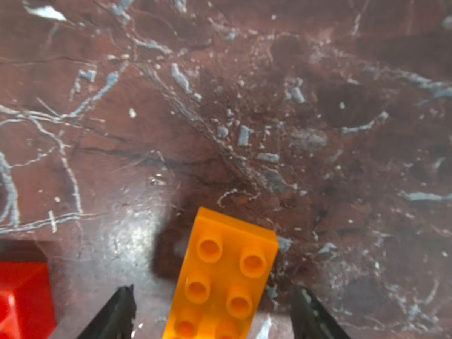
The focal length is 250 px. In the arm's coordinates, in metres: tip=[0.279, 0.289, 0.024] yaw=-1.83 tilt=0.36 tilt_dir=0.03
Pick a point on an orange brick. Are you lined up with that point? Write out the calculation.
Orange brick: pixel (233, 248)
Where the gripper would land: (212, 299)
Gap right in the image ≈ 0.007 m
Gap up in the image ≈ 0.019 m
Image right, in the arm's axes = (cos(yaw), sin(yaw)) = (cos(-1.83), sin(-1.83)) = (-0.256, -0.967)
Image up, in the arm's axes = (-sin(yaw), cos(yaw)) = (0.967, -0.256)
Move = gap right · image right + gap up · image up = 0.007 · (-0.256, -0.967) + 0.019 · (0.967, -0.256) = (0.017, -0.012) m
Target = tip + move = (0.279, 0.289) + (0.017, -0.012) = (0.296, 0.277) m
Distance to move = √(0.017² + (-0.012)²) = 0.021 m
Lined up (within 0.02 m)? 0.021 ≥ 0.02, so no
